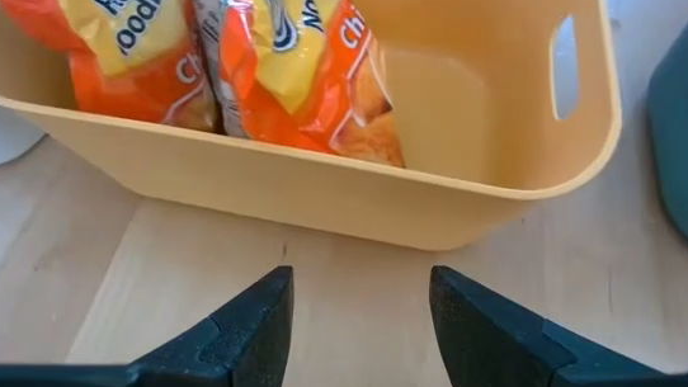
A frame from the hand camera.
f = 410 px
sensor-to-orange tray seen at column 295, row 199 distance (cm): 15
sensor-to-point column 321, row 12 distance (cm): 15
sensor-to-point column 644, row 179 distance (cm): 21
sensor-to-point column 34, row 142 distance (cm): 20
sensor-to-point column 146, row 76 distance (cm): 15
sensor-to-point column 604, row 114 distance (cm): 13
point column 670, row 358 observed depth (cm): 17
